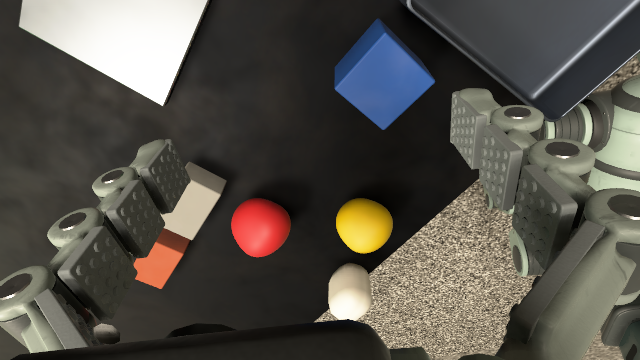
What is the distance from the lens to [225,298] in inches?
21.93

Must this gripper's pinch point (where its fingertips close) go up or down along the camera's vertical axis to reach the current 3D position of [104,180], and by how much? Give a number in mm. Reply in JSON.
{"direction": "down", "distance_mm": 18}

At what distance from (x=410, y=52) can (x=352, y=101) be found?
0.067 meters

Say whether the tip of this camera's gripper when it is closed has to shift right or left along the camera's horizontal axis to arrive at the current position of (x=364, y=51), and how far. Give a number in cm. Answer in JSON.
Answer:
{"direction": "right", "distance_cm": 4.0}

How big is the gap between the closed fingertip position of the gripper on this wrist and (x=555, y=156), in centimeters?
8.8

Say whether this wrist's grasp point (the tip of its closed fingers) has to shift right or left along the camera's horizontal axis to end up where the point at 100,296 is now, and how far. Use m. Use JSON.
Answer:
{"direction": "left", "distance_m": 0.059}

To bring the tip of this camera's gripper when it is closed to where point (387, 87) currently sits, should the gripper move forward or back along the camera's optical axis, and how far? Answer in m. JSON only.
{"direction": "forward", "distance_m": 0.141}

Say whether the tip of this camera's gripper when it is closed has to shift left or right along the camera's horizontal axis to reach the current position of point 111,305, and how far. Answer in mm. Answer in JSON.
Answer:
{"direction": "left", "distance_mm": 57}

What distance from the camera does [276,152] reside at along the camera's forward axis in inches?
15.70

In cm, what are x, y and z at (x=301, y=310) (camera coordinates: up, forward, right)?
(-21.3, 56.8, -3.0)

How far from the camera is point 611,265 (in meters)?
0.070

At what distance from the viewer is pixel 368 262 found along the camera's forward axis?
1.631 feet

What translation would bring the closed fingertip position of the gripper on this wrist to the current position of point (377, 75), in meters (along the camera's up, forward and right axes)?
(0.068, 0.135, 0.051)

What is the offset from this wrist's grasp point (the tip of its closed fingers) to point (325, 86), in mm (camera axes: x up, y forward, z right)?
(77, 204, 9)

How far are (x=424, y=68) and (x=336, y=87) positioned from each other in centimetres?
7.5

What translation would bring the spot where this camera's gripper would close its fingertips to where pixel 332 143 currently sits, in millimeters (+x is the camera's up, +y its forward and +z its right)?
(23, 241, 18)

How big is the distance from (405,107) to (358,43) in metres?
0.074

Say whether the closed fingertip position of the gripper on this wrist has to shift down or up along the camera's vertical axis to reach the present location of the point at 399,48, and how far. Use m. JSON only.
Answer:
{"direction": "up", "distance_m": 0.085}

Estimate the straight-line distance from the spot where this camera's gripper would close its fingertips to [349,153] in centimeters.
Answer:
25.1

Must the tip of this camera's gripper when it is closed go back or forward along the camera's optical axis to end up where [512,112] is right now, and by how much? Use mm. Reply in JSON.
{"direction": "back", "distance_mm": 36}
